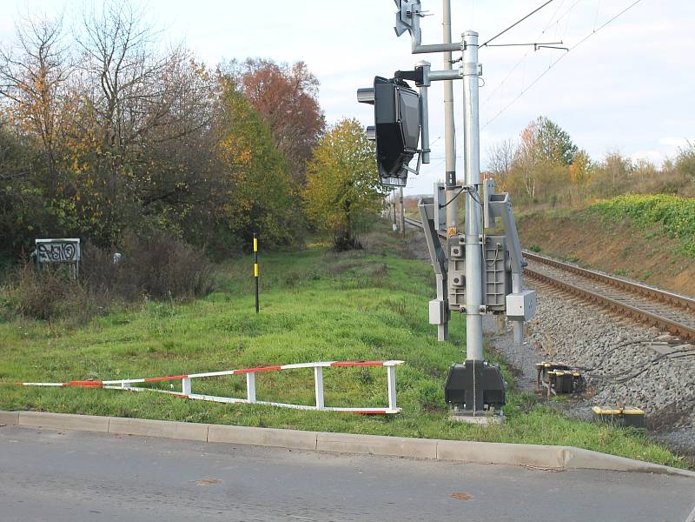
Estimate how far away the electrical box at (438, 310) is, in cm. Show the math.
Edges: (436, 299), (437, 325)
True size ≈ 29.4 cm
Size in pixels = √((437 - 436)² + (325 - 299)²) = 26 px
Focal length ≈ 800 px
Depth = focal length × true size / size in pixels = 800 × 29.4 / 26 = 904.6 cm
